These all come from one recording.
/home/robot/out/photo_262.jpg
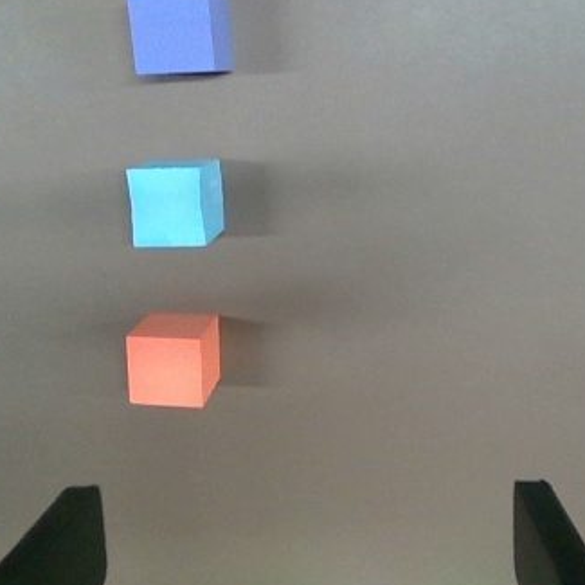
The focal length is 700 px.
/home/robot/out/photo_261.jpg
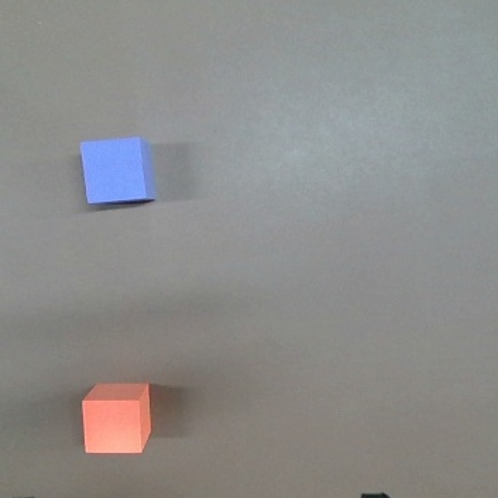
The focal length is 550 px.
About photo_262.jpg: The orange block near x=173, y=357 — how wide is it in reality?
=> 3.0 in wide.
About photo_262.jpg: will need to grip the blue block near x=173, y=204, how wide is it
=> Something like 2.9 in.
